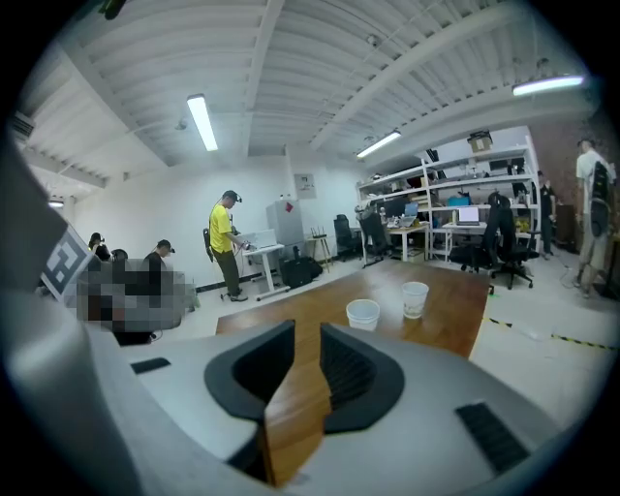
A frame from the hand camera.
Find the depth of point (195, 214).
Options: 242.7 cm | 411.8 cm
242.7 cm

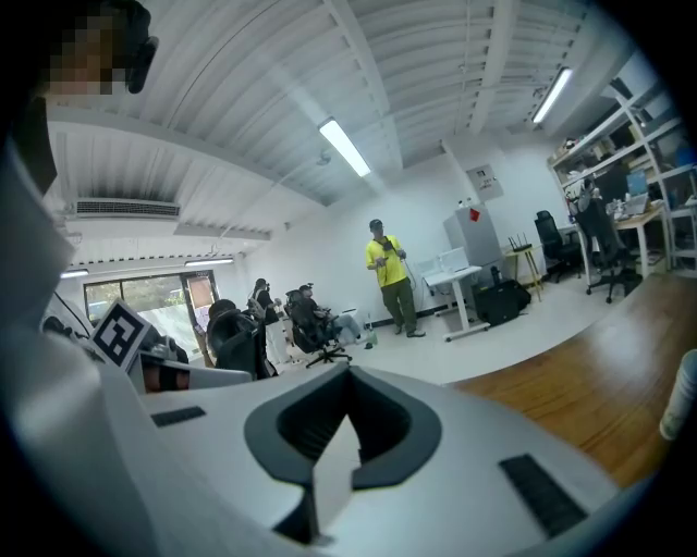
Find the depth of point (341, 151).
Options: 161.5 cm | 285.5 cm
161.5 cm

